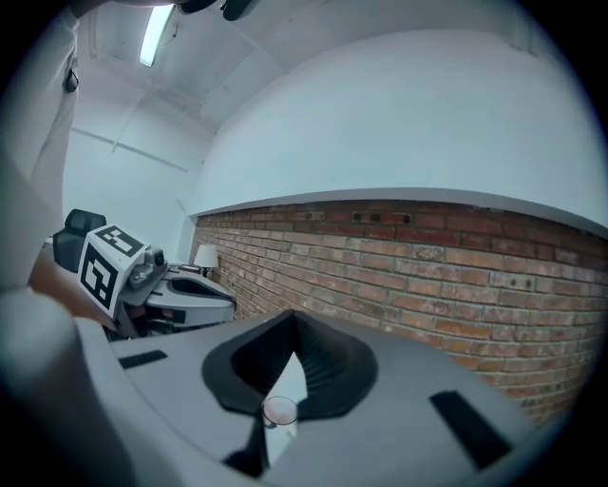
Input: Which is farther away in this picture, point (256, 165) or point (395, 268)? Answer in a sentence.
Output: Point (256, 165) sits farther back.
Input: How far is point (256, 165) to point (406, 261) (cm)? Answer in a sentence.
Output: That's roughly 93.3 centimeters.
Input: What depth does the camera see point (428, 236) at (cm)? Tell me briefly.
Output: Roughly 39.6 centimeters.
